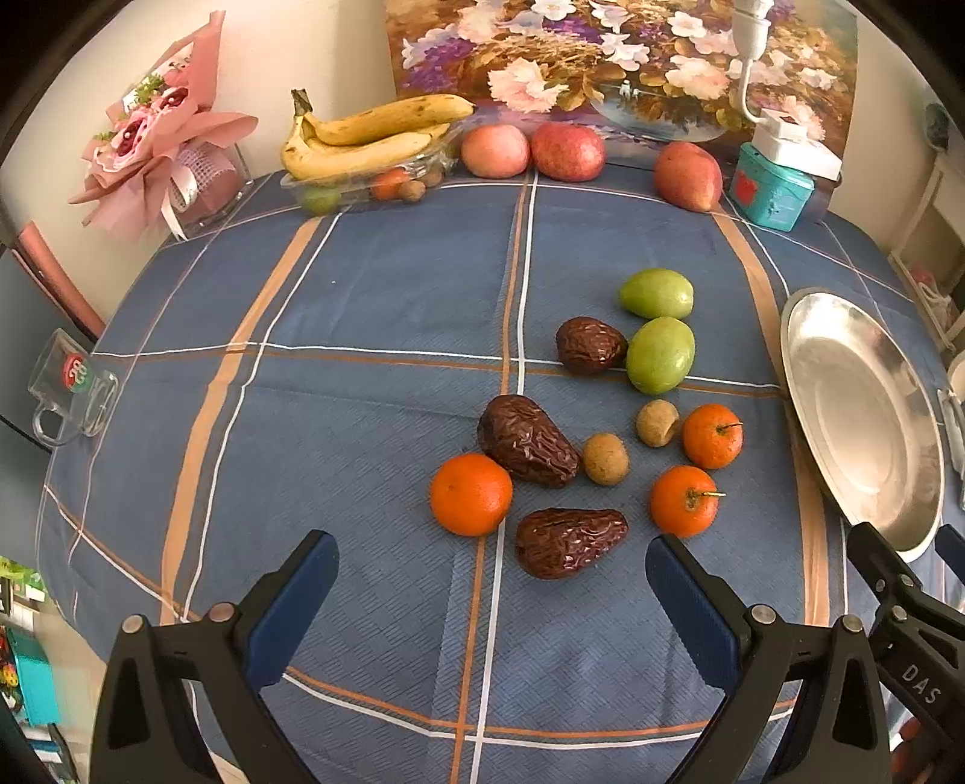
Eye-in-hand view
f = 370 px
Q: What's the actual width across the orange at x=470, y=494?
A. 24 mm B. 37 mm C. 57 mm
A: B. 37 mm
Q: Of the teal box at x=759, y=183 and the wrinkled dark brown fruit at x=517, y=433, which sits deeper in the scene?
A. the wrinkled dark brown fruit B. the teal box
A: B. the teal box
